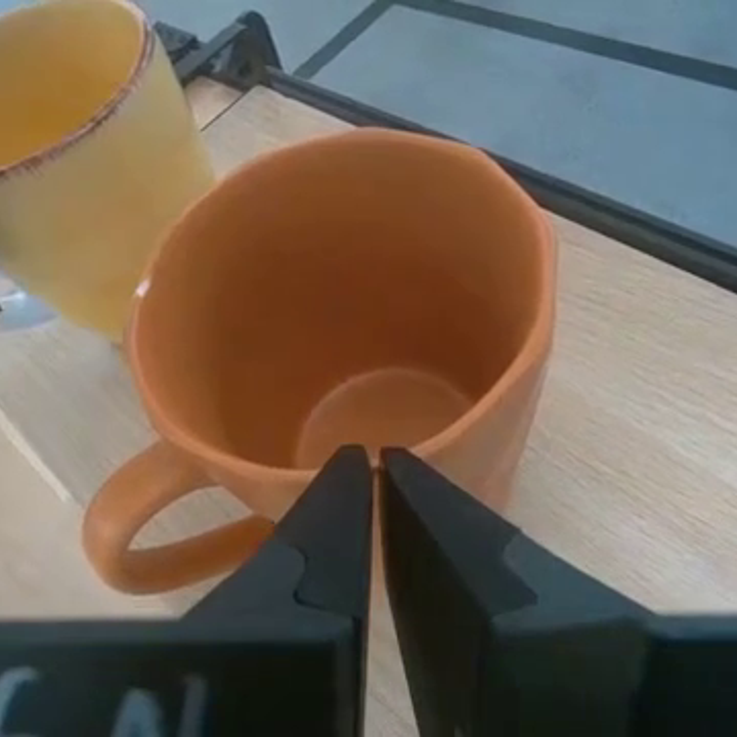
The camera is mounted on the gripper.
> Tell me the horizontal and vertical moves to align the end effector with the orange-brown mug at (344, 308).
left by 0.4 cm, then up by 0.2 cm
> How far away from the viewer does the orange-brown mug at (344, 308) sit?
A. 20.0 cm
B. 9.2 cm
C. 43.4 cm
A
